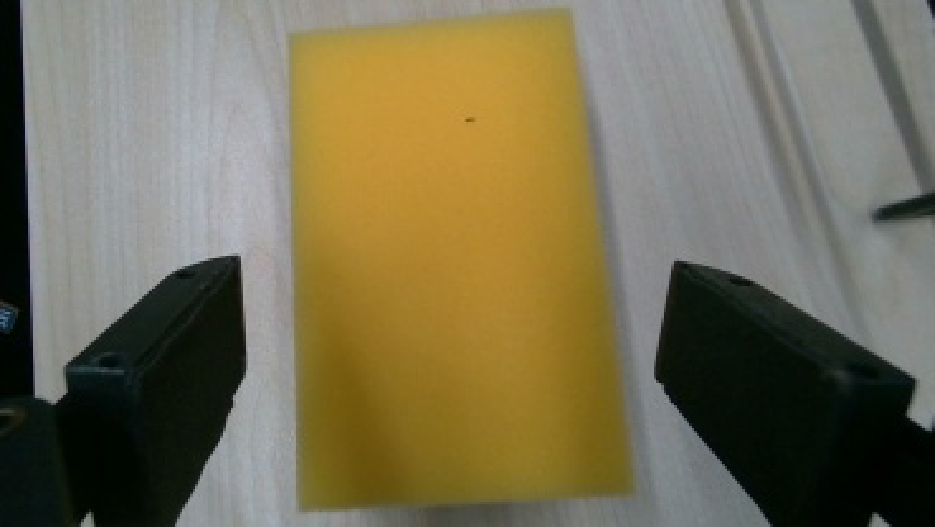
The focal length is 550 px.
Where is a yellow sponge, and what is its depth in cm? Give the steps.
Position in the image: (459, 391)
Opposite edges: (432, 24), (466, 499)
Size in the image = √((466 − 432)² + (499 − 24)²) = 476 px
True size ≈ 10.7 cm
Depth = focal length × true size ÷ size in the image = 550 × 10.7 ÷ 476 = 12.4 cm
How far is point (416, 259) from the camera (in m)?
0.121
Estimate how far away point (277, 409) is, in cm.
15.2
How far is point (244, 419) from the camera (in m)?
0.153
